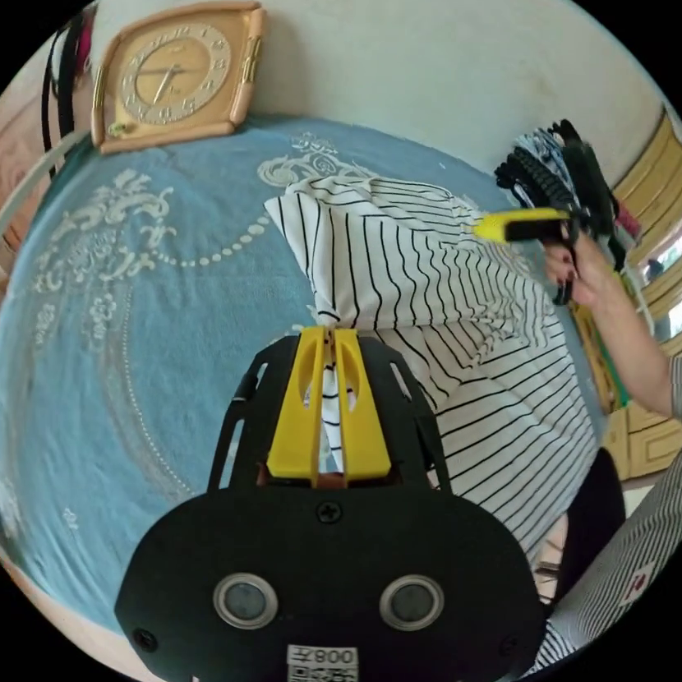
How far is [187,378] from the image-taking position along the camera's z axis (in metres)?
0.19

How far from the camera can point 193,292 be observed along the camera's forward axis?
0.722ft

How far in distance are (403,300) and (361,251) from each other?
0.08m

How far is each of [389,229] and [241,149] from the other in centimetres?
34.0

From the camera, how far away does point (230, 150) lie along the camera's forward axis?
328 mm

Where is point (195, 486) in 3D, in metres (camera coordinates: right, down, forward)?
(-0.127, 0.130, 0.155)

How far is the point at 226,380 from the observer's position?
20.0 centimetres

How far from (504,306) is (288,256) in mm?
367

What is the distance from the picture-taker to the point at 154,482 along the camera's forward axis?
14.3 cm

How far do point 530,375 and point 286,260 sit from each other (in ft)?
1.38

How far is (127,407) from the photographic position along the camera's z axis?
159 millimetres

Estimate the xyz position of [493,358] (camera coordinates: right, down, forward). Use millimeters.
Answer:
(225, 26, 299)

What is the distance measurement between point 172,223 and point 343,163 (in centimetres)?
34.5

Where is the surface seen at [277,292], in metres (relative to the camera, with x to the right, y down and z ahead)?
(-0.071, -0.055, 0.249)

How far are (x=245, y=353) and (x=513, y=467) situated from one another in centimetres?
37.2

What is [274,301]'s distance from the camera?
24.4 centimetres

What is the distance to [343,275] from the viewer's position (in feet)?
0.84

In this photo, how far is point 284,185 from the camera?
1.058ft

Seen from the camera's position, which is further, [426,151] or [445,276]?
[426,151]

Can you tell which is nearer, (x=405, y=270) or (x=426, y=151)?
(x=405, y=270)

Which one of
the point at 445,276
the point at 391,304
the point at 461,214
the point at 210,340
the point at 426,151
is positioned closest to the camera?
the point at 210,340

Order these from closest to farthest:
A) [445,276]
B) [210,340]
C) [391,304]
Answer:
[210,340], [391,304], [445,276]

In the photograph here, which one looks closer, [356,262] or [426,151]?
[356,262]
